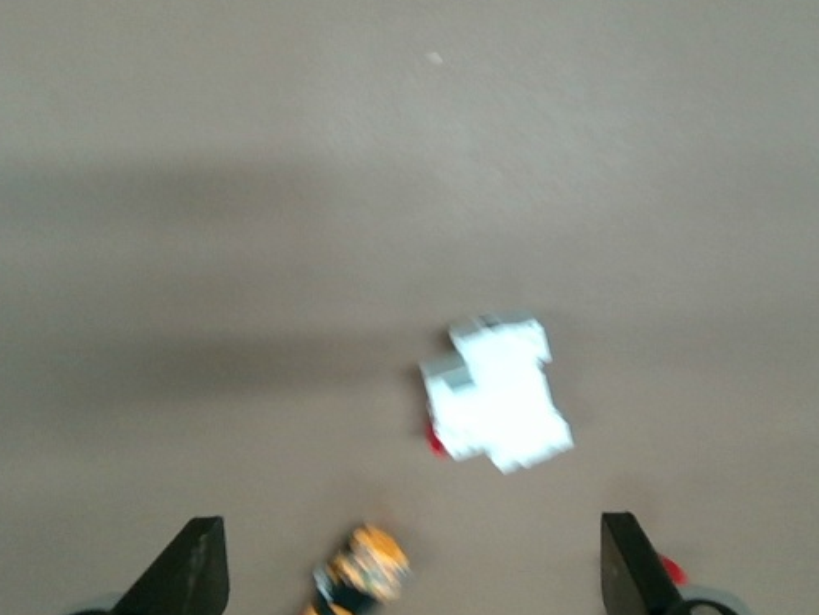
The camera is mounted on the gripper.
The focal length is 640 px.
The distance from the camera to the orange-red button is 36 centimetres.
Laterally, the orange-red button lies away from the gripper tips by 5 centimetres to the left.
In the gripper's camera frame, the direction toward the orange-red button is down.
